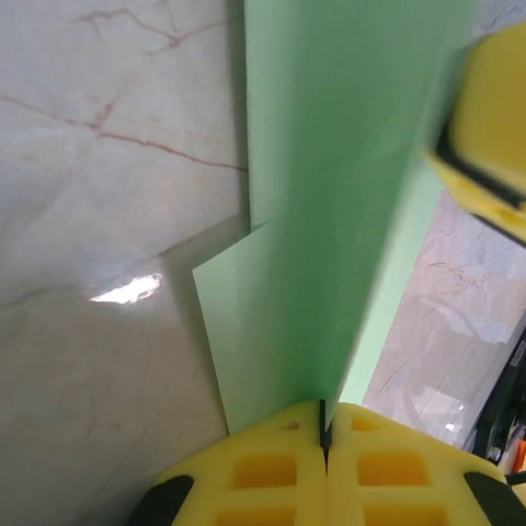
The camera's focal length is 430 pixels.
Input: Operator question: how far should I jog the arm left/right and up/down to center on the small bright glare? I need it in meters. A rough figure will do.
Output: 0.02 meters to the left; 0.05 meters up
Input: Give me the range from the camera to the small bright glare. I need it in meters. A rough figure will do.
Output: 0.05 meters
